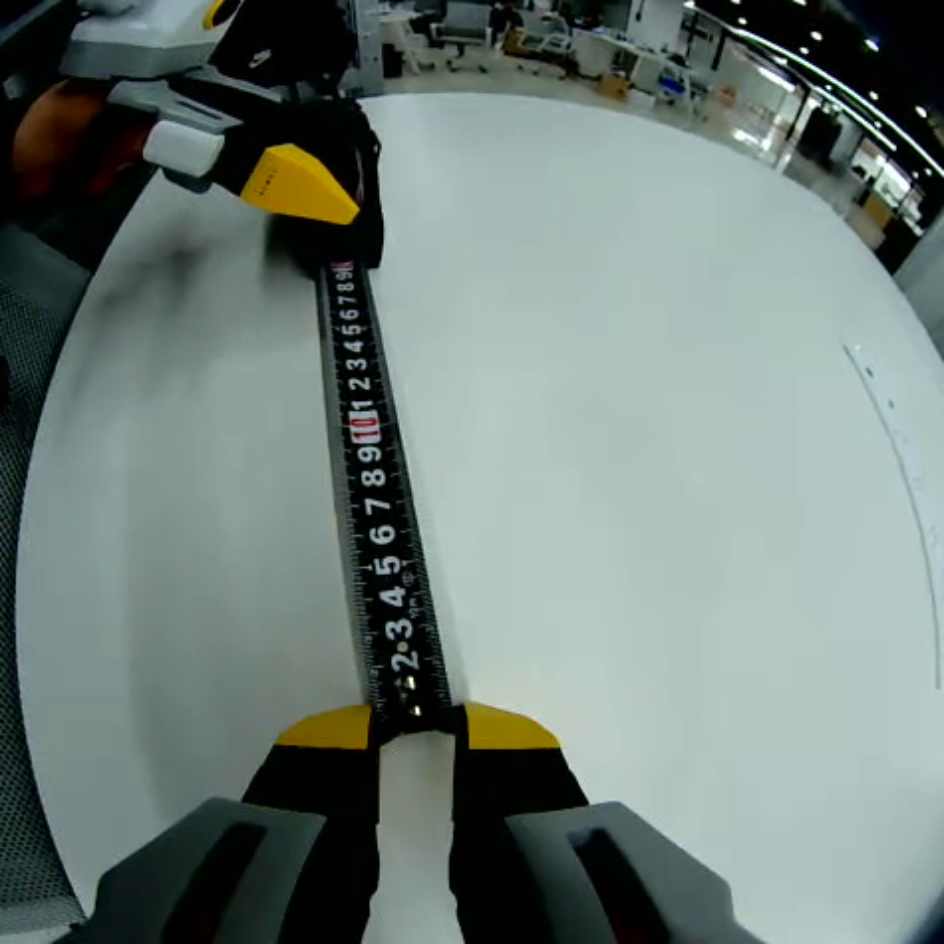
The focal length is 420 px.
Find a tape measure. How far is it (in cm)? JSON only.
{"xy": [394, 611], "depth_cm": 11.6}
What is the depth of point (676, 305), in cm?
18.5
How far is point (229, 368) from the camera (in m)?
0.174
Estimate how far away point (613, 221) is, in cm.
21.0
